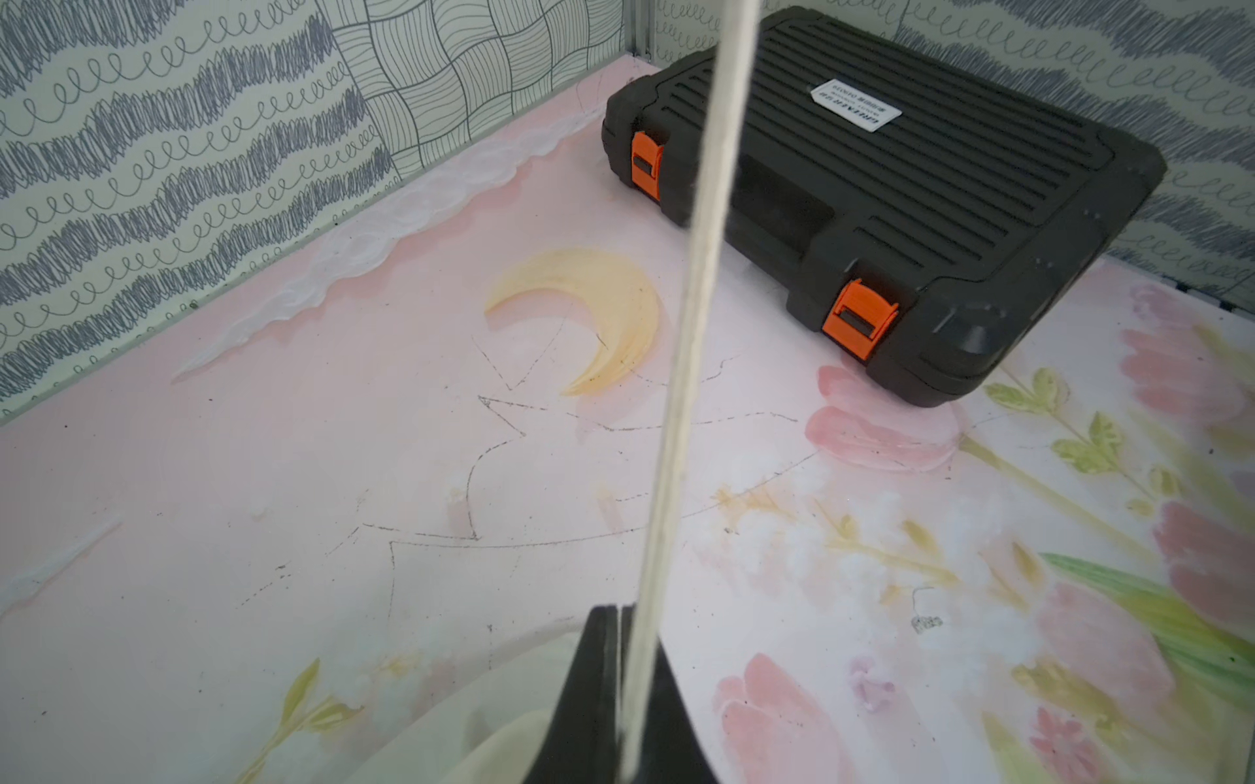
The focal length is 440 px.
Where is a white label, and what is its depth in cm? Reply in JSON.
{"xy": [847, 102], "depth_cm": 37.8}
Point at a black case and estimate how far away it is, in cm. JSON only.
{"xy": [965, 208], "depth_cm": 30.5}
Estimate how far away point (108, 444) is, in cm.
33.5
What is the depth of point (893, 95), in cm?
38.3
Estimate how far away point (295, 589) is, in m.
0.275
